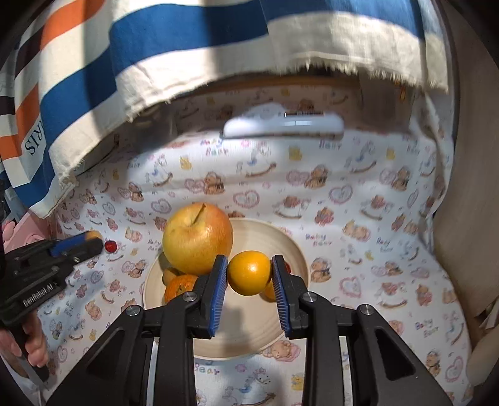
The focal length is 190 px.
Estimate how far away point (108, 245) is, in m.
0.278
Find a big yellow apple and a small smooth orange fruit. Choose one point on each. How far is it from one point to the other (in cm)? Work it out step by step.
Big yellow apple: at (197, 237), depth ≈ 19.0 cm
Small smooth orange fruit: at (249, 272), depth ≈ 10.8 cm
Offset across the image ≈ 5.4 cm
Depth offset = 19.0 - 10.8 = 8.2 cm
Total distance = √(offset across the image² + depth offset²) = √(5.4² + 8.2²) = 9.8 cm
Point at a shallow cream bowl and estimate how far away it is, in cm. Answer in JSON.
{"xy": [297, 251], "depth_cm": 22.0}
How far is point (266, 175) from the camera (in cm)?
22.8
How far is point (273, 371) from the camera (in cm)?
13.0
